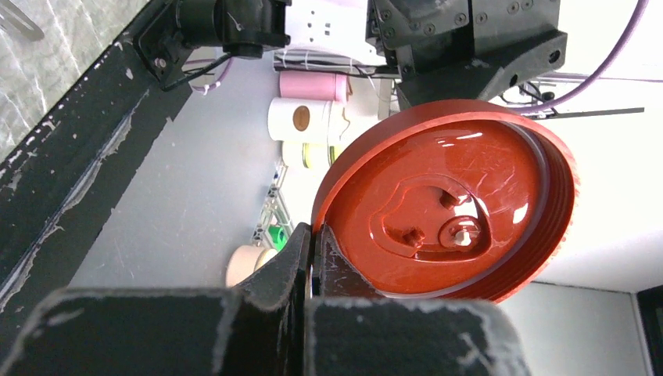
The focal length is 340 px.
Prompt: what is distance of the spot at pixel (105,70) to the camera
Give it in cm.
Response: about 36 centimeters

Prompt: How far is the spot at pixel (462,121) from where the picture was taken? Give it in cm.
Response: about 13 centimeters

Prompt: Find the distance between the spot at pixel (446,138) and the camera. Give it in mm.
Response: about 134 millimeters

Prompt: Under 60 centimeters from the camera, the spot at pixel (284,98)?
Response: no

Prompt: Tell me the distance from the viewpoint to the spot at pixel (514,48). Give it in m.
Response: about 0.20 meters

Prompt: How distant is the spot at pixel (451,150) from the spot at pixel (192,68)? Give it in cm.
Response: about 47 centimeters

